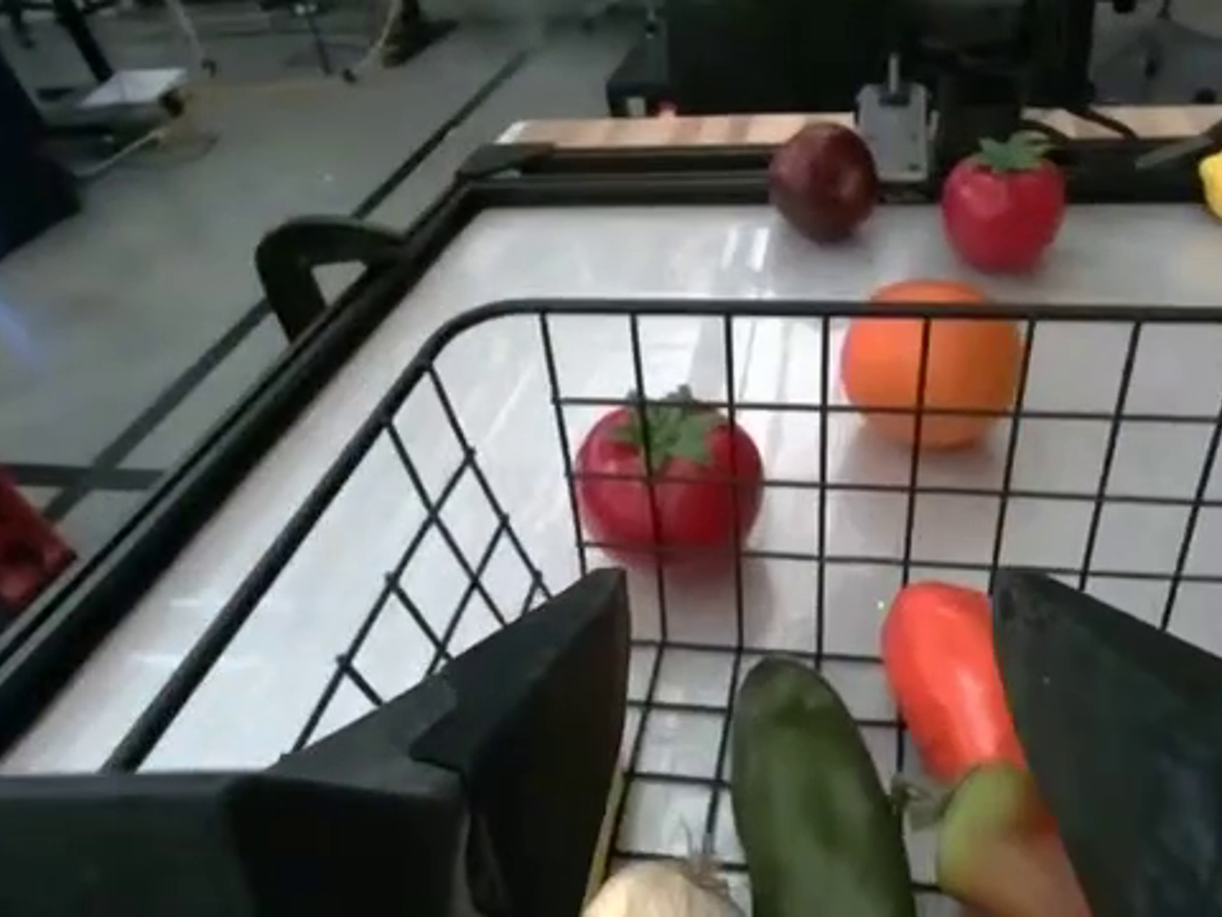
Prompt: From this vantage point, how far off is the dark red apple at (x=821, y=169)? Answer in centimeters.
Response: ~50 cm

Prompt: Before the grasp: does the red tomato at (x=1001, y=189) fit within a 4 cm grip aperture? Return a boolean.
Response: False

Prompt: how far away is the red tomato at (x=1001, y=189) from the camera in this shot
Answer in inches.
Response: ~18 in

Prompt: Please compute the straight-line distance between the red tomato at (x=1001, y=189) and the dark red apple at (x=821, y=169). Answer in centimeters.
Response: ~11 cm

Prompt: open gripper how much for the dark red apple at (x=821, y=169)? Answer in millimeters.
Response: ~65 mm

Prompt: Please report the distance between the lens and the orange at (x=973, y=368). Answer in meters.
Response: ~0.34 m

